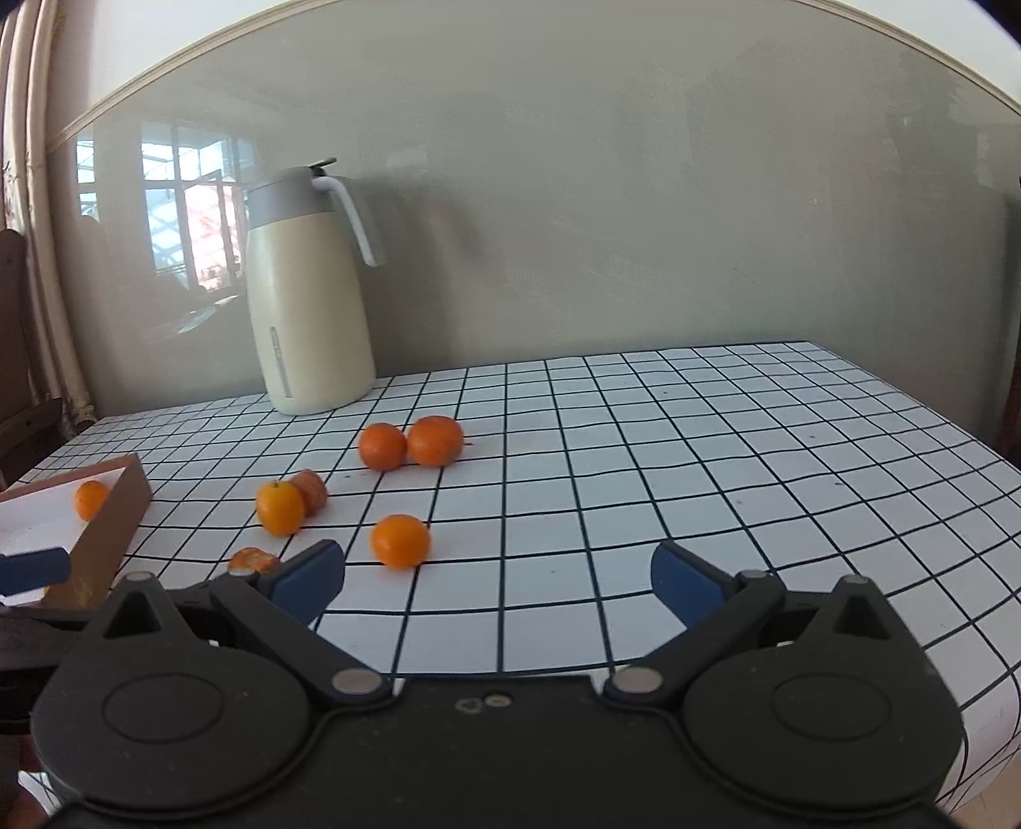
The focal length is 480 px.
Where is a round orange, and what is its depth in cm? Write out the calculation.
Pixel: (434, 439)
Edges: (407, 441), (463, 441)
Apparent size = 463 - 407 = 56 px
Physical size ~ 4.2 cm
Distance from the camera = focal length * physical size / apparent size = 480 * 4.2 / 56 = 36.0 cm
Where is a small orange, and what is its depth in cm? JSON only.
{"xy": [278, 499], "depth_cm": 28.3}
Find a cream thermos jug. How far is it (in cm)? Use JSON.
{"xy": [306, 309], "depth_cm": 46.2}
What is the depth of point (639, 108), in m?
0.483
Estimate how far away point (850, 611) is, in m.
0.070
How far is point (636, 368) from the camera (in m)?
0.523
